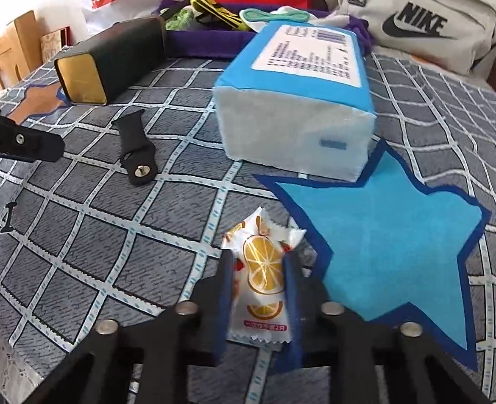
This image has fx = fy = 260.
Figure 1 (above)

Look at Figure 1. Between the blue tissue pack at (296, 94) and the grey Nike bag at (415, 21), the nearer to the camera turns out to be the blue tissue pack.
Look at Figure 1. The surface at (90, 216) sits 14.3 cm from the camera.
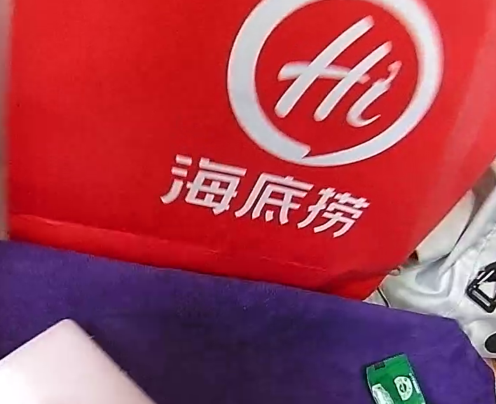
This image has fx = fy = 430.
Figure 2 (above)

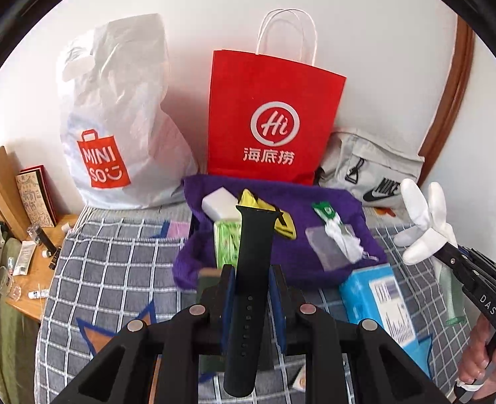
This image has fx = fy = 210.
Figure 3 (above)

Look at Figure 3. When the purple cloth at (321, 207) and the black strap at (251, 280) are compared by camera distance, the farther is the purple cloth.
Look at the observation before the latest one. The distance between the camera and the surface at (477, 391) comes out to 25.8 cm.
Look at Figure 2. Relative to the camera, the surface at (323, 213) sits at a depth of 20.5 cm.
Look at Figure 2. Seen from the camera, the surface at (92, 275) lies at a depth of 18.6 cm.
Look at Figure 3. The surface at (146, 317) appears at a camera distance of 21.6 cm.
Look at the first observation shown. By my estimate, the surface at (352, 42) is 17.7 cm from the camera.
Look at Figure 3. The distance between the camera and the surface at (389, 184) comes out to 42.0 cm.
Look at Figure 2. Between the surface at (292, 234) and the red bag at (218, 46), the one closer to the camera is the red bag at (218, 46).
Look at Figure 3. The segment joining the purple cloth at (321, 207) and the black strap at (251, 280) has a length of 33.6 cm.
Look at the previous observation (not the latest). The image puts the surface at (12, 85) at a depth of 13.2 cm.
